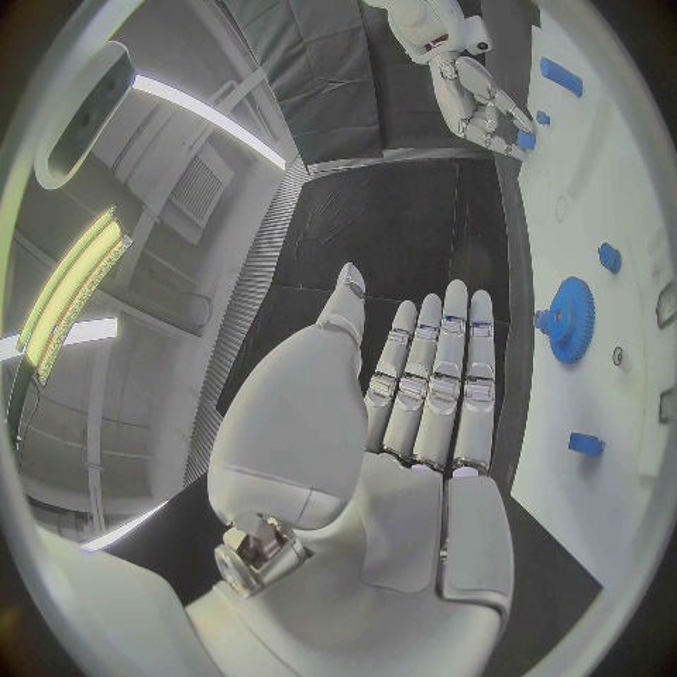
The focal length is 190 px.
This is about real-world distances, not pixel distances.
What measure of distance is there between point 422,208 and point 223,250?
5.594 feet

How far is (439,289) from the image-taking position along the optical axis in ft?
2.289

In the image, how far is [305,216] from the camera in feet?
3.926

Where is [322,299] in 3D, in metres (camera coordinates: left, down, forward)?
(0.096, -0.172, 0.955)

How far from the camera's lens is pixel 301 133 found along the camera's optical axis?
1.011 metres

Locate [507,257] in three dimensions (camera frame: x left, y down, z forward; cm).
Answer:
(-67.2, -27.4, 57.0)

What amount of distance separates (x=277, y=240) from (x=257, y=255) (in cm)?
21.4

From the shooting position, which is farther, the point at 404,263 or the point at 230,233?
the point at 230,233

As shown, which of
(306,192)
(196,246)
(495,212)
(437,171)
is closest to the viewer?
(495,212)

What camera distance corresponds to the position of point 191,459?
1204 millimetres

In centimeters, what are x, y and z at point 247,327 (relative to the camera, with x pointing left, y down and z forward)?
(63.4, -7.6, 120.2)

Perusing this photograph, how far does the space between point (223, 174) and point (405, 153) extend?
185.9cm

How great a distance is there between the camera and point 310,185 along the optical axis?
1272 millimetres

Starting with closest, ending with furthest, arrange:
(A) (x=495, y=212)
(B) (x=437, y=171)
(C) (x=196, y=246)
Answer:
(A) (x=495, y=212), (B) (x=437, y=171), (C) (x=196, y=246)

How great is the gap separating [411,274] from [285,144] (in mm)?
1939

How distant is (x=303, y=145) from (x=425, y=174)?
863 millimetres

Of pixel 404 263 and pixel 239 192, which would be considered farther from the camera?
pixel 239 192

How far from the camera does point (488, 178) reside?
662 mm

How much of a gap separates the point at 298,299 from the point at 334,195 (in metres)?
0.619

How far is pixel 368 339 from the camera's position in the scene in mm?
797

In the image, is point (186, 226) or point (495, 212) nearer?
point (495, 212)

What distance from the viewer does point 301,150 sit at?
1115 mm

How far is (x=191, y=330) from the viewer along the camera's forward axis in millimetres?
1452
